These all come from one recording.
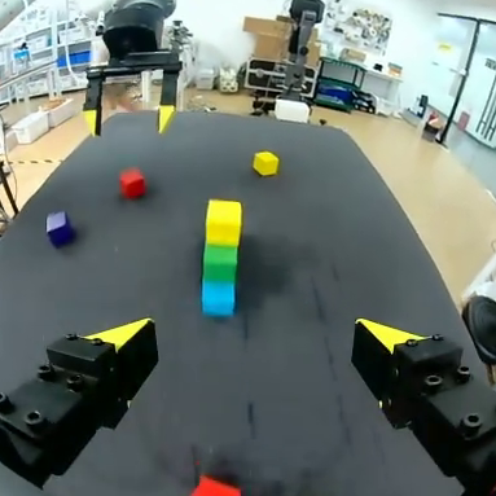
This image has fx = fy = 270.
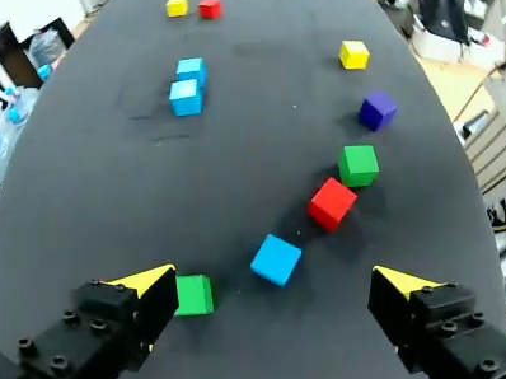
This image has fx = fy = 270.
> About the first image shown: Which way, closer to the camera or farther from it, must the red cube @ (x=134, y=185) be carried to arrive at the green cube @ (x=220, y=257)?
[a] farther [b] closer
b
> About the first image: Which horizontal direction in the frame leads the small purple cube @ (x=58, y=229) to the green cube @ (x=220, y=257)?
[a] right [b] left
a
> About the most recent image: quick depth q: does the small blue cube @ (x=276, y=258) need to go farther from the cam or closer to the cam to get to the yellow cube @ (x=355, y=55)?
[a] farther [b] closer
a
